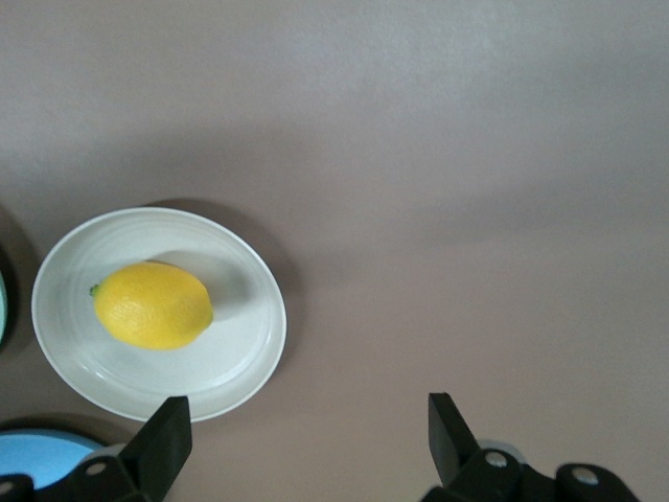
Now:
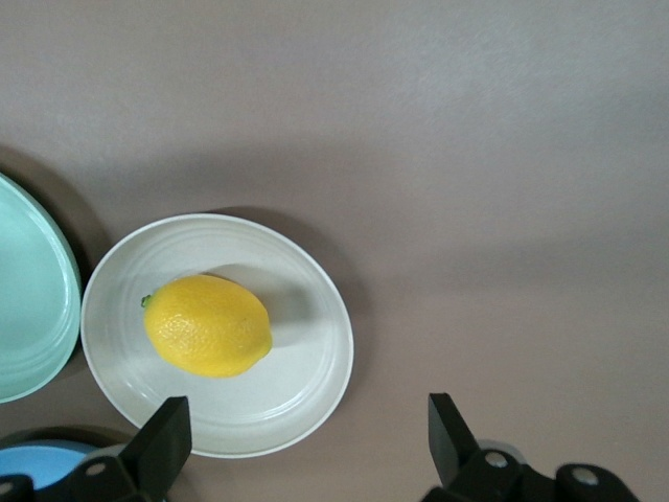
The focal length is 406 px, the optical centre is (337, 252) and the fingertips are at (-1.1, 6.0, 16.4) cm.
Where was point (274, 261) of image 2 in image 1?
[210, 245]
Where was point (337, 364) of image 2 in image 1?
[273, 333]
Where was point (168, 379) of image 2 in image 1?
[122, 359]
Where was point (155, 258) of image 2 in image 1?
[98, 252]
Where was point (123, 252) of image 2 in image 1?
[67, 248]
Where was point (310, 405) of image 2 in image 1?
[252, 371]
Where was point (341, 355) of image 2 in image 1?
[276, 324]
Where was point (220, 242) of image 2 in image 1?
[158, 231]
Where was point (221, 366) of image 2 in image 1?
[168, 339]
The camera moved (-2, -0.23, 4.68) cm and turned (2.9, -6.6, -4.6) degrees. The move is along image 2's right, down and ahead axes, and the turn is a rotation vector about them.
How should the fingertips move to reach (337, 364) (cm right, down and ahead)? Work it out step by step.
Same point in image 1: (273, 333)
Lens distortion: small
Without the rotation = (273, 333) rotated by (-2.9, 6.6, 4.6) degrees = (313, 350)
Shift in x = 313 − 337 = -24 px
Pixels from centre = 313 − 337 = -24 px
Depth = (focal length × move right − pixels from centre × move ahead) ÷ shift = (406 × (-2) − (-24) × 4.68) ÷ (-24) = (-812 − (-112.32)) ÷ (-24) = -699.68 ÷ (-24) = 29.2 cm
Right of the camera = (x − centre x) × depth ÷ focal length = (337 − 337) × 29.2 ÷ 406 = 0.0 cm
Down from the camera = (y − centre y) × depth ÷ focal length = (364 − 252) × 29.2 ÷ 406 = 8.1 cm
From the fingertips = (right, down, depth) − fingertips = (0.0, 8.1, 29.2) − (-1.1, 6.0, 16.4) = (1.1, 2.1, 12.8) cm
Between the fingers? no
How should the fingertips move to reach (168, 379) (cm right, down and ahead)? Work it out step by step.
Same point in image 1: (122, 359)
Lens distortion: small
Without the rotation = (122, 359) rotated by (-2.9, 6.6, 4.6) degrees = (168, 360)
Shift in y = 360 − 379 = -19 px
Pixels from centre = 360 − 252 = 108 px
Depth = (focal length × move down − pixels from centre × move ahead) ÷ shift = (406 × (-0.23) − 108 × 4.68) ÷ (-19) = (-93.38 − 505.44) ÷ (-19) = -598.82 ÷ (-19) = 31.5 cm
Right of the camera = (x − centre x) × depth ÷ focal length = (168 − 337) × 31.5 ÷ 406 = -13.1 cm
Down from the camera = (y − centre y) × depth ÷ focal length = (379 − 252) × 31.5 ÷ 406 = 9.9 cm
From the fingertips = (right, down, depth) − fingertips = (-13.1, 9.9, 31.5) − (-1.1, 6.0, 16.4) = (-12.0, 3.9, 15.1) cm
Between the fingers? no
